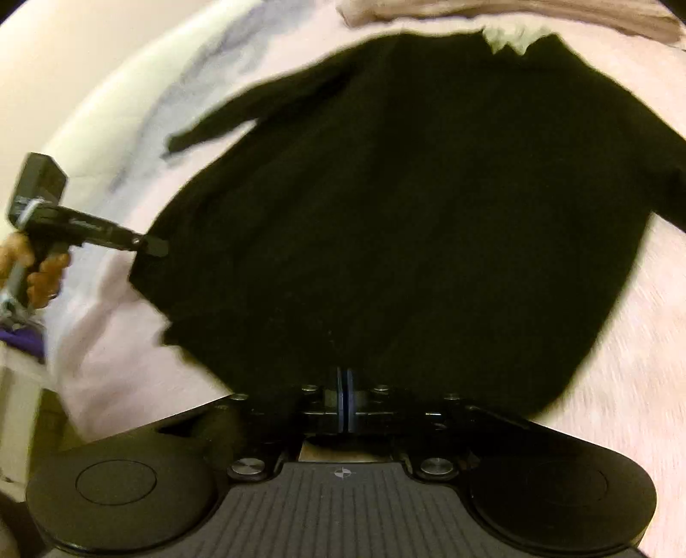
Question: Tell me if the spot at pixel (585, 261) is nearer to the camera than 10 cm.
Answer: nope

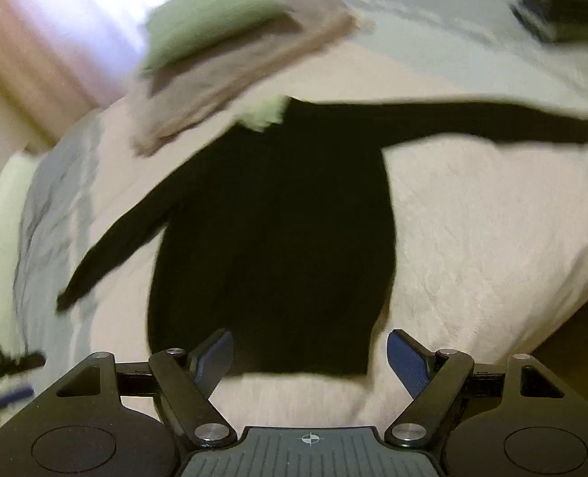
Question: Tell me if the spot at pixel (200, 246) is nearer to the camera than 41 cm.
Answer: nope

